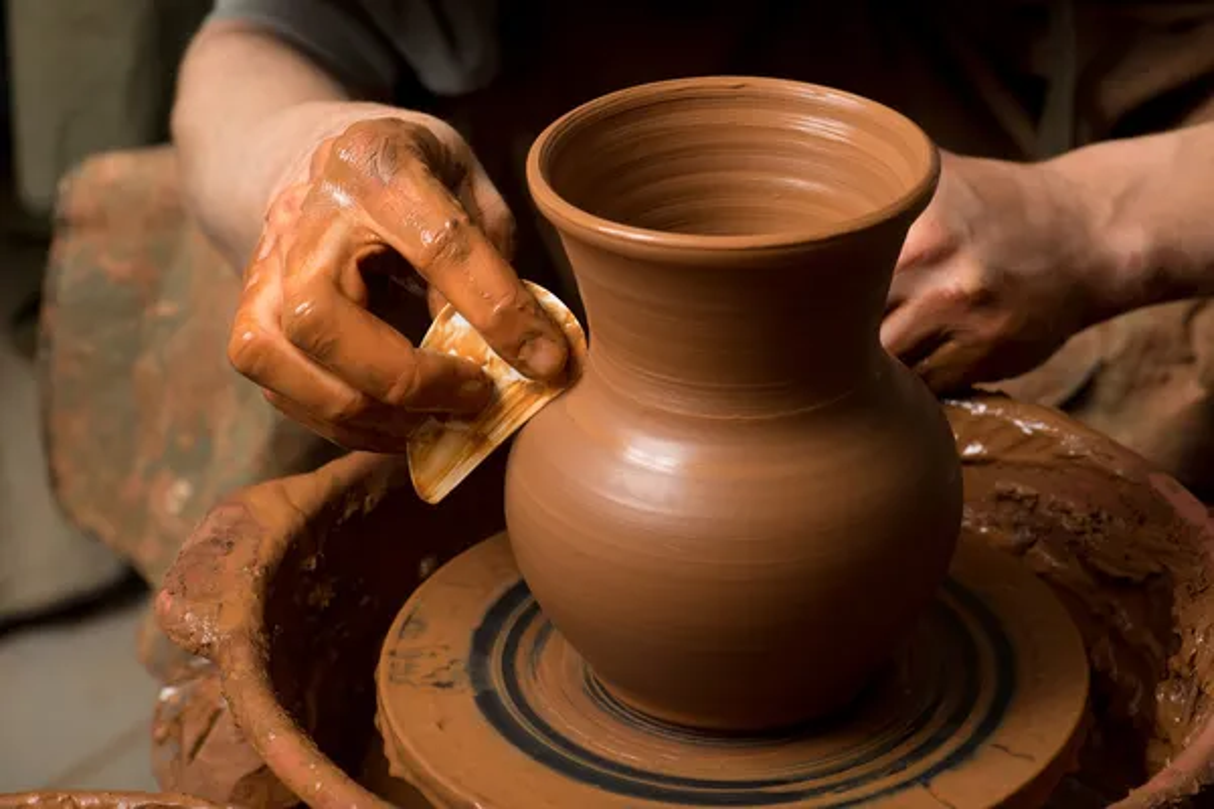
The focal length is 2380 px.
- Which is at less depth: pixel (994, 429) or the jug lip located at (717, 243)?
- The jug lip located at (717, 243), by the look of it.
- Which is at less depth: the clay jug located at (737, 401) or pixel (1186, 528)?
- The clay jug located at (737, 401), by the look of it.
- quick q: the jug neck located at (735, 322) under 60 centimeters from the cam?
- no
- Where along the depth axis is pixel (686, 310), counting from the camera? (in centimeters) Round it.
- Maybe 78 centimeters.
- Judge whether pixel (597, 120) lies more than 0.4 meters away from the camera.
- yes
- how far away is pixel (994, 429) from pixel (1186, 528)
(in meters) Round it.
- It comes to 0.11 meters.
